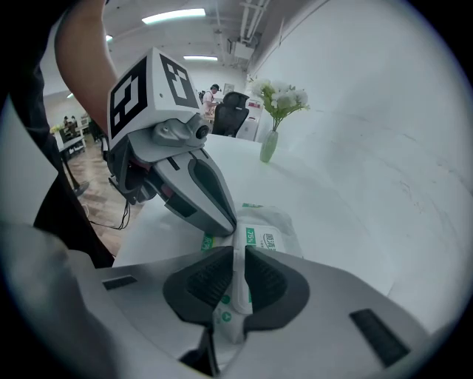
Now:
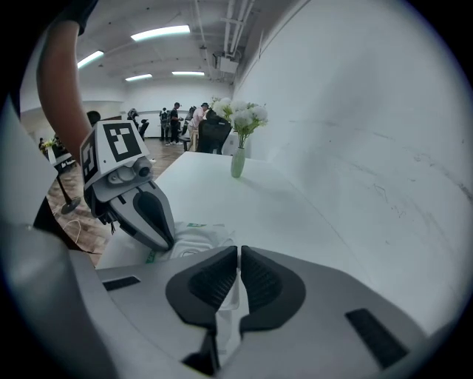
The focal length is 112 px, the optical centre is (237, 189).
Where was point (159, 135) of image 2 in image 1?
hidden
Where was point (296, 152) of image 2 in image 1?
[323, 143]
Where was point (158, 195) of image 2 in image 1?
[213, 167]
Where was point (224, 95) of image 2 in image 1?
[237, 82]
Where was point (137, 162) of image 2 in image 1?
[195, 117]
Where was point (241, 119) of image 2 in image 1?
[286, 99]
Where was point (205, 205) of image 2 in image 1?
[244, 186]
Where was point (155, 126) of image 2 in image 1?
hidden
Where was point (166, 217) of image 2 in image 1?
[226, 194]
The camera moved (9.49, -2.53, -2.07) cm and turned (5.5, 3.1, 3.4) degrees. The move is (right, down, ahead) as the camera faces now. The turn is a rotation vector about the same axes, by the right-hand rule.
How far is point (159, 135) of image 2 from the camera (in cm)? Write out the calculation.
Match in image 1: hidden, so can't triangulate
Depth ≈ 434.9 cm
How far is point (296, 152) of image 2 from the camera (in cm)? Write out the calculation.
Match in image 1: (323, 143)
Lens distortion: too large to triangulate
Depth ≈ 54.6 cm
